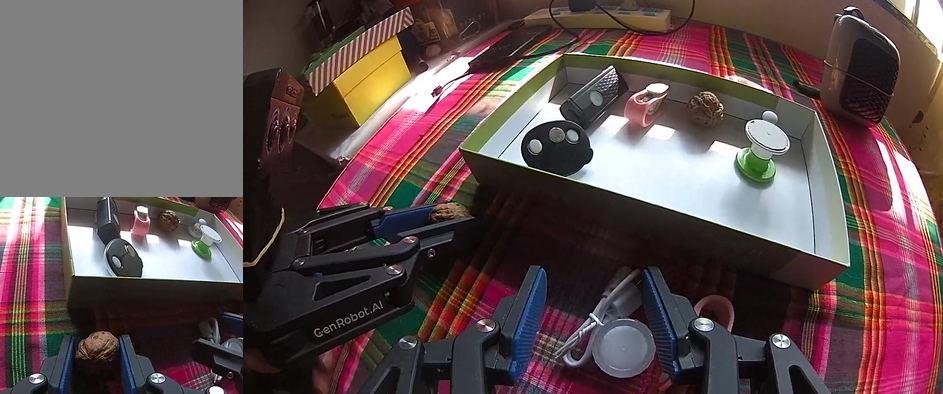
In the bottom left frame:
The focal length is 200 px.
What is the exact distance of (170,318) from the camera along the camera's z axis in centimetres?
16.7

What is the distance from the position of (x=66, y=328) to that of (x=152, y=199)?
7.85 inches

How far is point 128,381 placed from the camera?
8.4 cm

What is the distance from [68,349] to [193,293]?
11.5 cm

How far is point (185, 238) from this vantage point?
26.0cm

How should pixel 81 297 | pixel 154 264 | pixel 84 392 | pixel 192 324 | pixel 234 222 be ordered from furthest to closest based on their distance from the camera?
pixel 234 222 → pixel 154 264 → pixel 192 324 → pixel 81 297 → pixel 84 392

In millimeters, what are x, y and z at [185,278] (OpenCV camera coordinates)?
(71, -19, 207)

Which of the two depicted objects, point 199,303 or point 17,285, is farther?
point 199,303

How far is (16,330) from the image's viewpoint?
119 mm

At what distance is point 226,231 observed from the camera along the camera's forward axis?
26.2 cm

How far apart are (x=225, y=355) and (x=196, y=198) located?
1.228 feet

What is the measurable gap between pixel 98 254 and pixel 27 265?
0.068 m

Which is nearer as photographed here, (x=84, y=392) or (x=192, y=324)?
(x=84, y=392)

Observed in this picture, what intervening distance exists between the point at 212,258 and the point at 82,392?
0.238 metres

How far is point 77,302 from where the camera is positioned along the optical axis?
0.137m

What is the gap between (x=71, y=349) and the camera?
0.344 feet

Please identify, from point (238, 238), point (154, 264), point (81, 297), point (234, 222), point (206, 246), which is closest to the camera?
point (81, 297)

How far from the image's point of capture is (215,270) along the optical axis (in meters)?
0.239

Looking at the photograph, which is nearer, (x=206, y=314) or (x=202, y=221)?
(x=206, y=314)

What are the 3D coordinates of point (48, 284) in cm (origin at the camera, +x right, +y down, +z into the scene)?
(-5.8, -0.9, 14.9)

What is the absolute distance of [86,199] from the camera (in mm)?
214

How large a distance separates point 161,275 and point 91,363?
0.122 metres

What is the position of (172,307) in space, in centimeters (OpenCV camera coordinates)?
(4.6, 1.1, 17.4)
